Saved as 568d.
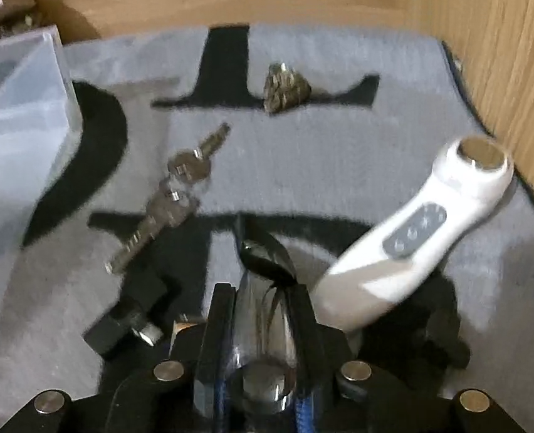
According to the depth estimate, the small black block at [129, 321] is 6 in from the camera.
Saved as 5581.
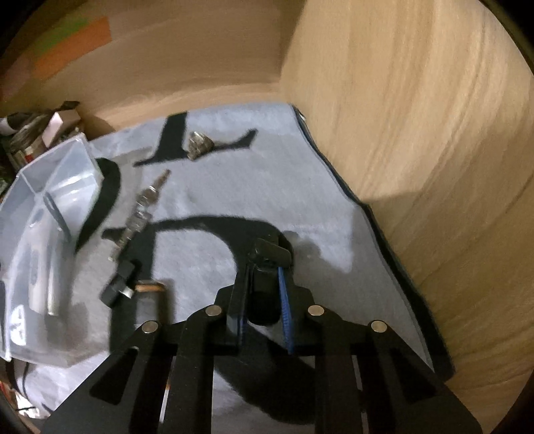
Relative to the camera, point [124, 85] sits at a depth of 10 in.
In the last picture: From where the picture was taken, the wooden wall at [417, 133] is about 4 in away.
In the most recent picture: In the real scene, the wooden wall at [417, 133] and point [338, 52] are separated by 5 in, point to point.
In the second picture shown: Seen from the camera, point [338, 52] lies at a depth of 6 in.
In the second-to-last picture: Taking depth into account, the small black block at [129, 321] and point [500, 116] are 10 in apart.
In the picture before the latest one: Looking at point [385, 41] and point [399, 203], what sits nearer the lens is point [399, 203].
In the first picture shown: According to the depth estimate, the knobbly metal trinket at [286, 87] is 10 in from the camera.
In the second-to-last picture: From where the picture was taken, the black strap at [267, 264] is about 5 in away.
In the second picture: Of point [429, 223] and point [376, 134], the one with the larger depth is point [376, 134].
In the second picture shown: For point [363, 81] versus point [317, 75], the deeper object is point [317, 75].
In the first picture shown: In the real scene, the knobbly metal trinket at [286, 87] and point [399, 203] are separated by 4 in, point to point.
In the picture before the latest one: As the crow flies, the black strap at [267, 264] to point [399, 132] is 7 in.
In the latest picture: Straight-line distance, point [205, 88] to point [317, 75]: 9 in.
